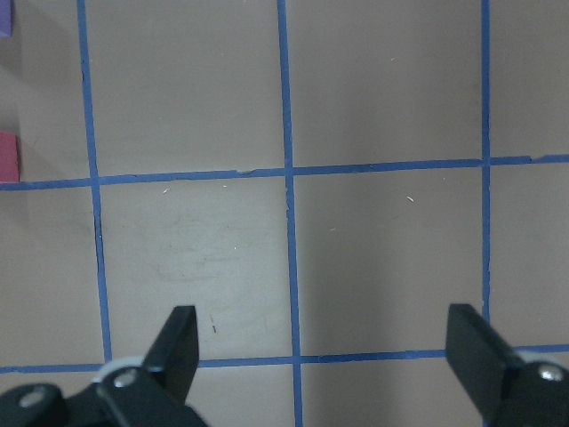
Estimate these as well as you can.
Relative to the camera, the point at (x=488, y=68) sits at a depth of 0.497 m.
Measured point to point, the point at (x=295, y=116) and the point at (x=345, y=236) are 0.159 m apart.
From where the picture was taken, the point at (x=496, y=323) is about 0.521 m away.
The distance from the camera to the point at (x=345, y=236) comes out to 0.514 m.
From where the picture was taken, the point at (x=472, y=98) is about 0.499 m away.
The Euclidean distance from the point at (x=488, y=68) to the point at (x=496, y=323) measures 0.313 m.
